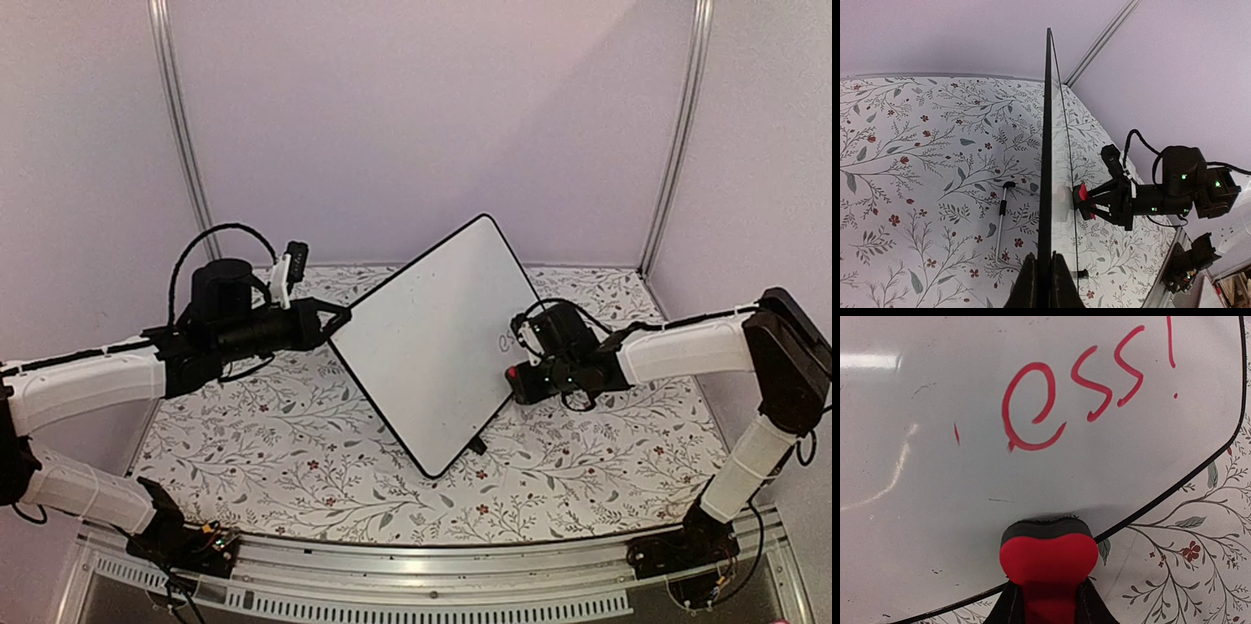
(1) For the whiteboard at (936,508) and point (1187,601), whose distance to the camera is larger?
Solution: point (1187,601)
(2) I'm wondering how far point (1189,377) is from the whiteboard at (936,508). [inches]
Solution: 4.9
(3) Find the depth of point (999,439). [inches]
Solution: 2.9
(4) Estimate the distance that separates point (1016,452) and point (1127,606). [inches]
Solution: 5.1
